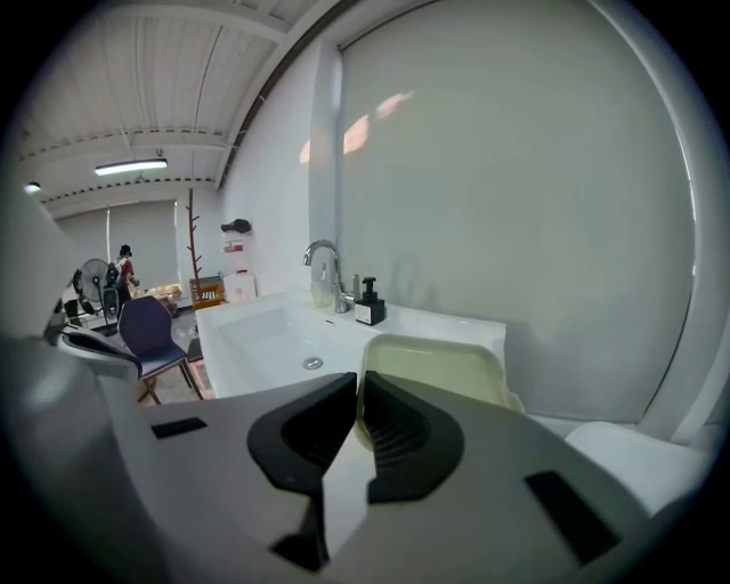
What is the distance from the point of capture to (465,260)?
509mm

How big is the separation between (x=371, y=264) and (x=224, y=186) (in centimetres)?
391.3

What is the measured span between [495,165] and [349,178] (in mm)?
625

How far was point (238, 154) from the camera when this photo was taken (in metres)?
1.761

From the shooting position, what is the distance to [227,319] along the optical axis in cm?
57.4

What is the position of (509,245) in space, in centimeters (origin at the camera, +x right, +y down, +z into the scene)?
(42.8, -12.4, 41.8)

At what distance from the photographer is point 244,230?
1.397 m

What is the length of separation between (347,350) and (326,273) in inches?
14.18

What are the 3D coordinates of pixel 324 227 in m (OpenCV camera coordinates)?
(-0.202, -0.300, 0.824)

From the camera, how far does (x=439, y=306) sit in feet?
1.928

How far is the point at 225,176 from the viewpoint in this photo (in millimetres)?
2522

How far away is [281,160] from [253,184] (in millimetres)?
641

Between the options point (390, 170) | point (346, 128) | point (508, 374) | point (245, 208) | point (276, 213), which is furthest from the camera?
point (245, 208)

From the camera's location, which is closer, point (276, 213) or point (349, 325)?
point (349, 325)

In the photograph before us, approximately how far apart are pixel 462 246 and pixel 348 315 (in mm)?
445

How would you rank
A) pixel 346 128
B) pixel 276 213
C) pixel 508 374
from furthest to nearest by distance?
1. pixel 276 213
2. pixel 346 128
3. pixel 508 374

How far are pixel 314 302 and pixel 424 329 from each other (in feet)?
1.437

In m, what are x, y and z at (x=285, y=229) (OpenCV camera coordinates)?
(-0.465, -0.338, 0.932)

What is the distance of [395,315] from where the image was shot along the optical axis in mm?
534

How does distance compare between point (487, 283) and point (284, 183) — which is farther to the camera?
point (284, 183)

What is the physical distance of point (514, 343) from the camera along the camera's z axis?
0.433 m

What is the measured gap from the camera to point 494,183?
40.7 cm

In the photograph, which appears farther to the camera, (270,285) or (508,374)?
(270,285)
